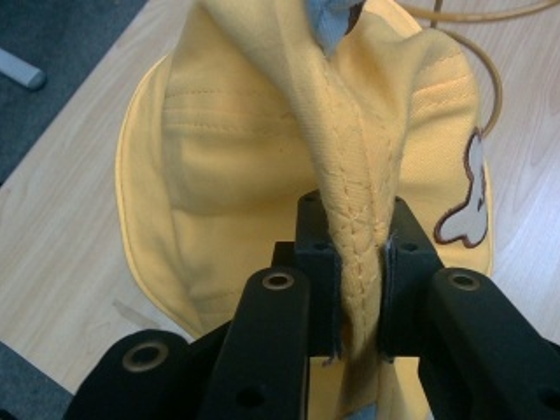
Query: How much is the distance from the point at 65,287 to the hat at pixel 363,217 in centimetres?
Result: 37.8
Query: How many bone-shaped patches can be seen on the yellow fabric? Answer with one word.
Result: One
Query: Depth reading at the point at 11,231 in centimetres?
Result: 41.1
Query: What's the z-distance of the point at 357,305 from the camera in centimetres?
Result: 8.2
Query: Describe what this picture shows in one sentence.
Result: A black gripper is pinching the fabric of a yellow hat above a light wood-grain surface.
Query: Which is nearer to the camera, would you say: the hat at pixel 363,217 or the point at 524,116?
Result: hat at pixel 363,217
